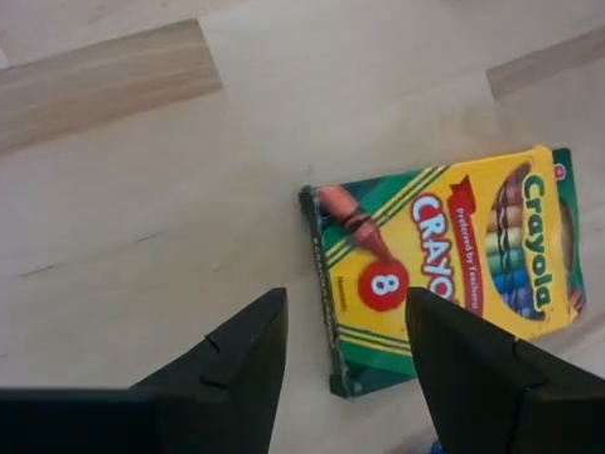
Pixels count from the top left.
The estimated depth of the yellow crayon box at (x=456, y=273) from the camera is 139 mm.
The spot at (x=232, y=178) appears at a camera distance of 128 mm.
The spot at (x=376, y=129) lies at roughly 140 mm from the camera.
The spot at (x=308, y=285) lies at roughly 137 mm from the camera.
